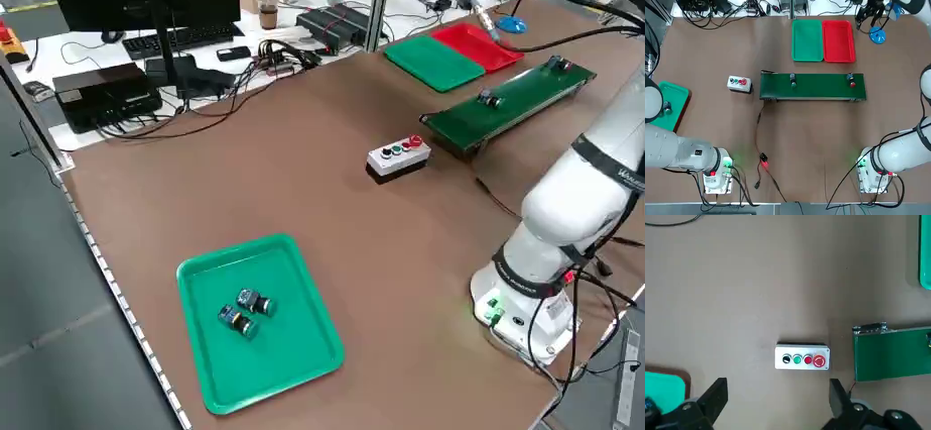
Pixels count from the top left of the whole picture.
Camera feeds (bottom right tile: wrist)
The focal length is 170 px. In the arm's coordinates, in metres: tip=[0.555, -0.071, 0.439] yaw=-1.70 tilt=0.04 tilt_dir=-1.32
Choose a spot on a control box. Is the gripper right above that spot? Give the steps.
Control box: pixel (802, 357)
Going straight down, the gripper lands at: (784, 325)
Gap right in the picture ~ 0.055 m
Gap up in the picture ~ -0.093 m
Picture right, in the arm's axes = (cos(yaw), sin(yaw)) = (cos(-1.70), sin(-1.70)) = (-0.129, -0.992)
Picture up, in the arm's axes = (-sin(yaw), cos(yaw)) = (0.992, -0.129)
Move = gap right * picture right + gap up * picture up = 0.055 * (-0.129, -0.992) + (-0.093) * (0.992, -0.129) = (-0.099, -0.043) m
New position = tip + move = (0.555, -0.071) + (-0.099, -0.043) = (0.456, -0.114) m
Distance to move = sqrt((-0.099)**2 + (-0.043)**2) = 0.108 m
Lined up (within 0.02 m)? 0.108 >= 0.02, so no
